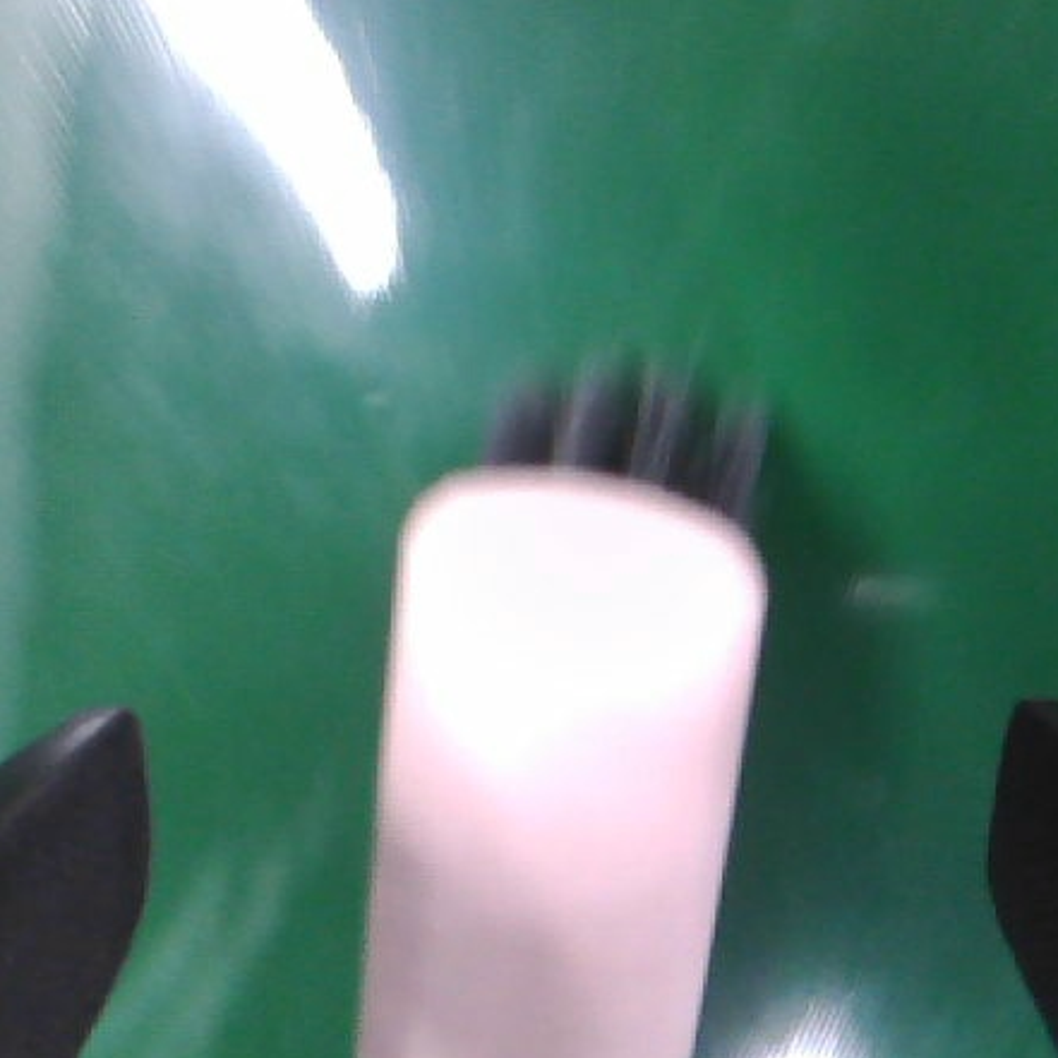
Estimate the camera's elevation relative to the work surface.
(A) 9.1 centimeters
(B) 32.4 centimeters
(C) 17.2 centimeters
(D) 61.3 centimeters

C

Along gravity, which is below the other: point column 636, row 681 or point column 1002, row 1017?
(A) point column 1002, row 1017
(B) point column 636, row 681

A

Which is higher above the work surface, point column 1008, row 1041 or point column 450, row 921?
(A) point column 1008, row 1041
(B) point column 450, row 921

B

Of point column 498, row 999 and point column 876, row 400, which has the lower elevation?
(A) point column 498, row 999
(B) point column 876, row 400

B

